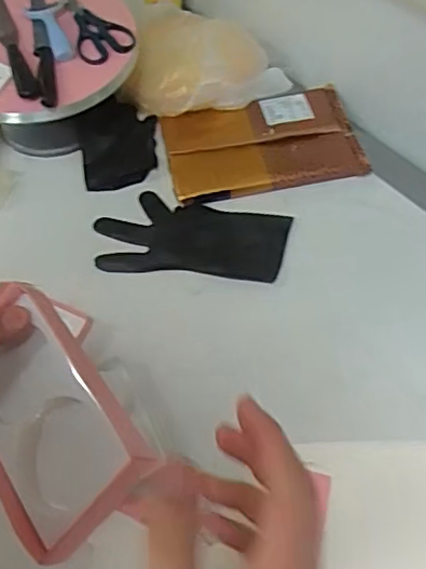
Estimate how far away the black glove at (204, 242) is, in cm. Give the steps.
Edge pixels: (94, 229), (287, 241)
Physical size ≈ 25.9 cm
Apparent size = sqrt((287 - 94)^2 + (241 - 229)^2) = 193 px
Focal length ≈ 630 px
Distance from the camera = focal length * physical size / apparent size = 630 * 25.9 / 193 = 84.5 cm
